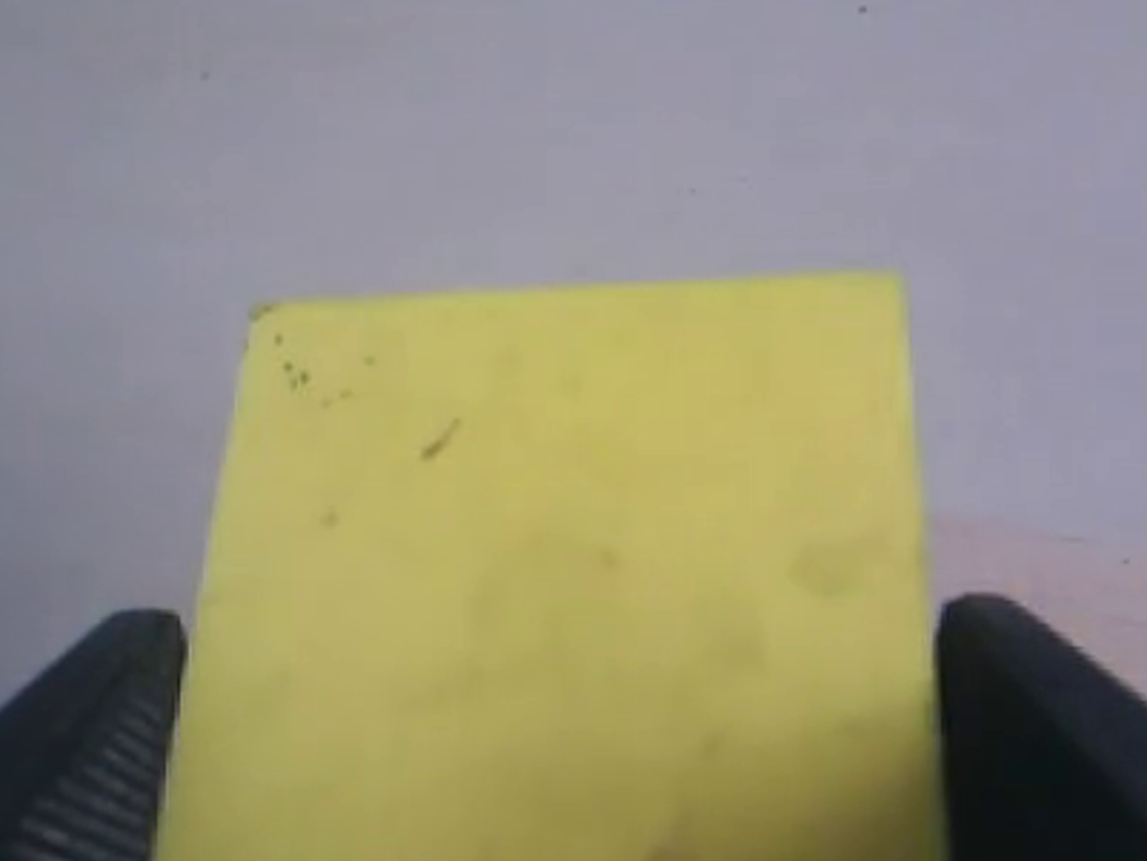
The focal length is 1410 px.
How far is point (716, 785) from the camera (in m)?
0.101
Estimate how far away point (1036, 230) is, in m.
0.348
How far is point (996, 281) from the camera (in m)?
0.346
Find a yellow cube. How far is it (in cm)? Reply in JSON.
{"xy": [564, 673], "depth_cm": 10.8}
